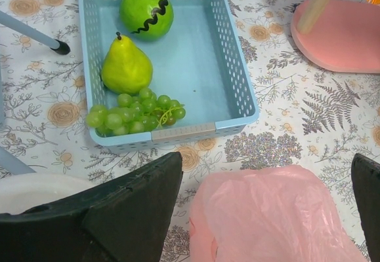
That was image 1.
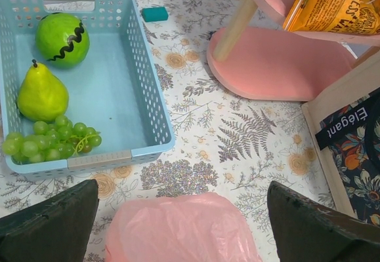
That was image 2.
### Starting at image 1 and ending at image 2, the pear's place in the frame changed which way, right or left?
left

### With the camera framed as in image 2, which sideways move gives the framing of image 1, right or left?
left

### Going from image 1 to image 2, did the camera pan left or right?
right

